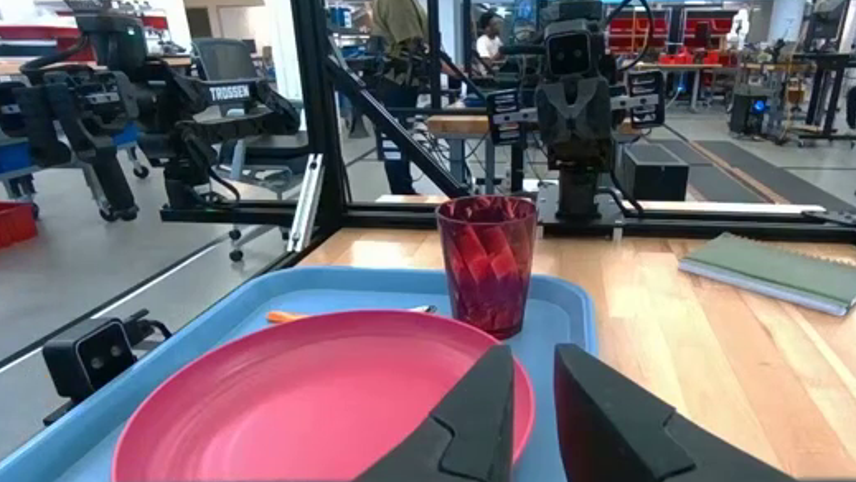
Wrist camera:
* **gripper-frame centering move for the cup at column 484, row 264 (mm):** 17 left, 91 down
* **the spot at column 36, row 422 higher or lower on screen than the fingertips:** lower
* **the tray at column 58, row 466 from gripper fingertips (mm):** 367
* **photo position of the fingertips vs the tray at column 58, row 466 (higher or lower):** higher
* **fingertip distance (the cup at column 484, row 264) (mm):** 347
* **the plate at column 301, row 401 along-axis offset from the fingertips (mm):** 238
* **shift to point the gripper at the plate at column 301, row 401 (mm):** 149 left, 164 down
